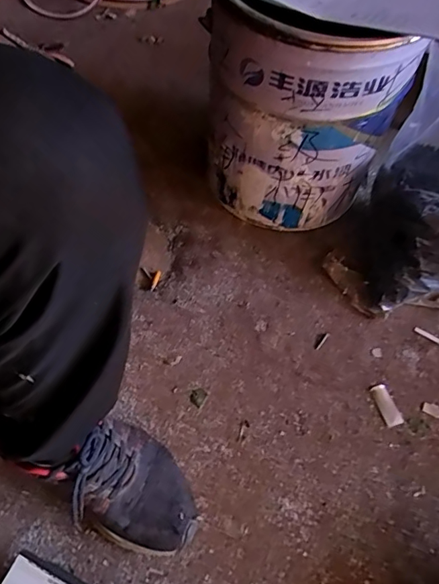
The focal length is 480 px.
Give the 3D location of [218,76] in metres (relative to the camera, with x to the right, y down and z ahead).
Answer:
(-0.002, -0.293, 0.635)

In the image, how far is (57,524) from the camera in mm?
552

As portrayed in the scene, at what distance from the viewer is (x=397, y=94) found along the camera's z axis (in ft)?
2.007

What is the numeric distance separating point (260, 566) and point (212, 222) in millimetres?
488

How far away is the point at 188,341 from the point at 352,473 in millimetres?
267

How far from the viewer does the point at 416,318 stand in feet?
2.387

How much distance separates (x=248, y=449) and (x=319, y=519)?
0.111m

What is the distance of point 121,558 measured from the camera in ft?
1.778

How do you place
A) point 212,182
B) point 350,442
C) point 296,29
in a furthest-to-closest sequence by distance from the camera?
point 212,182, point 350,442, point 296,29

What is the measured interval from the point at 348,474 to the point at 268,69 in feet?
1.651

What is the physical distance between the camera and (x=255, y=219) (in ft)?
2.589

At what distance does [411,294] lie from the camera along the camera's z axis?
70.1cm

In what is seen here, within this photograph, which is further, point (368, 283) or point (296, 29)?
point (368, 283)

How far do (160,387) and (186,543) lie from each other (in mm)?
191

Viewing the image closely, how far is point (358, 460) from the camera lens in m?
0.622

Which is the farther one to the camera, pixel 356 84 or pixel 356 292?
pixel 356 292

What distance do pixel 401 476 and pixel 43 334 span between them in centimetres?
51.1

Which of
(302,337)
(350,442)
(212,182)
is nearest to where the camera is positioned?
(350,442)

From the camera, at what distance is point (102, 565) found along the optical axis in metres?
0.538

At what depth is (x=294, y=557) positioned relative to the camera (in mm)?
562

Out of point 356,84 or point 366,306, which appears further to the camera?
point 366,306

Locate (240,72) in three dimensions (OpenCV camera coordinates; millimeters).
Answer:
(26, -276, 590)

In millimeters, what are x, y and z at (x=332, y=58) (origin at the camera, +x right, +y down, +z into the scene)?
(124, -258, 527)
